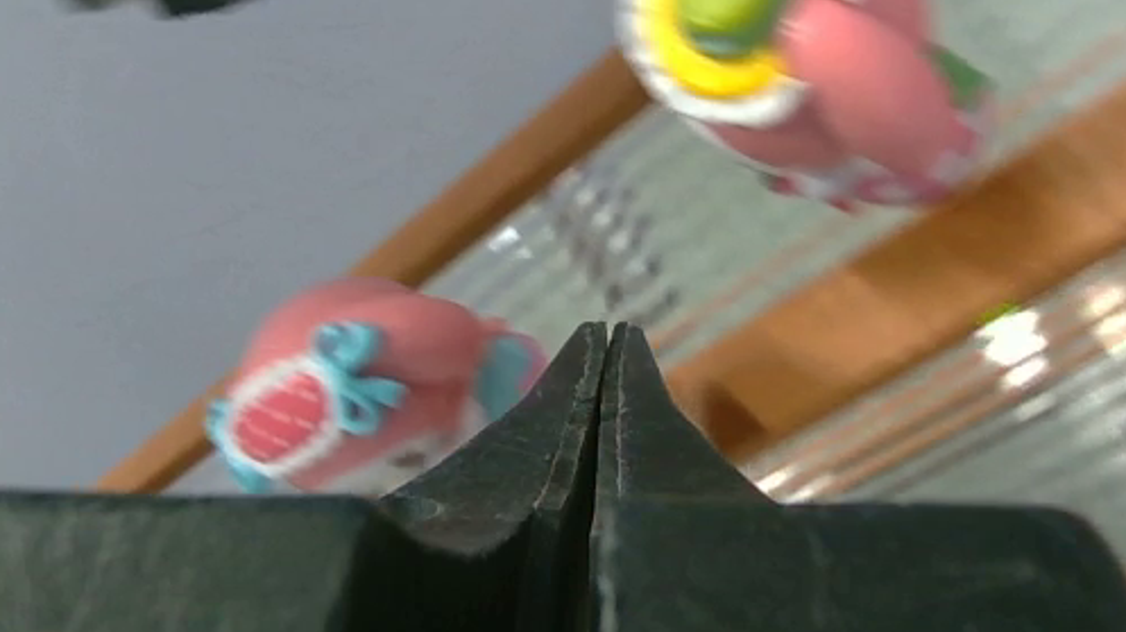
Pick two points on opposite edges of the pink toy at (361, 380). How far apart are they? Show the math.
Physical size ≈ 5.0 cm
Opposite edges: (234, 470), (466, 308)
Size in the image = sqrt((466 - 234)^2 + (470 - 308)^2) = 283 px
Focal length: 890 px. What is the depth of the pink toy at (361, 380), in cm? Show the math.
Distance from the camera = focal length * physical size / size in the image = 890 * 5.0 / 283 = 15.7 cm
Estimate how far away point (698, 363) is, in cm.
16.3
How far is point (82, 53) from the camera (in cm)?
51.6
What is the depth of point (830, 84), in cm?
11.3
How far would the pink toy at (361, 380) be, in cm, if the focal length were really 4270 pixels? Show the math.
Distance from the camera = focal length * physical size / size in the image = 4270 * 5.0 / 283 = 75.4 cm
